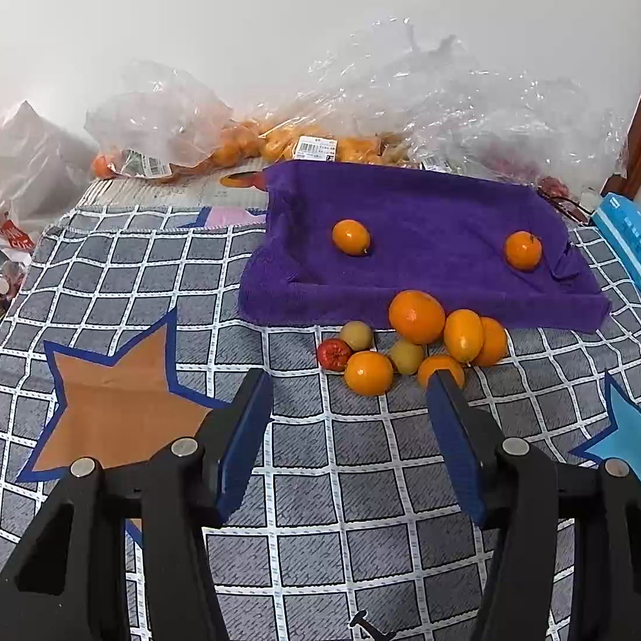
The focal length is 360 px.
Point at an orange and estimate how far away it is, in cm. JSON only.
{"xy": [415, 313], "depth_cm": 25.0}
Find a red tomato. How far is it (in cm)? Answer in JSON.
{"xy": [334, 353], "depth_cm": 25.5}
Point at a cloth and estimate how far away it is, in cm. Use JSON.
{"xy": [350, 520], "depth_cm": 18.3}
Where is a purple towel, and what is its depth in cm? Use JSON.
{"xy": [438, 231], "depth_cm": 39.8}
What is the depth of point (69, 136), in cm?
44.5
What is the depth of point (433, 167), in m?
0.453
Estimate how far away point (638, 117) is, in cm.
50.7
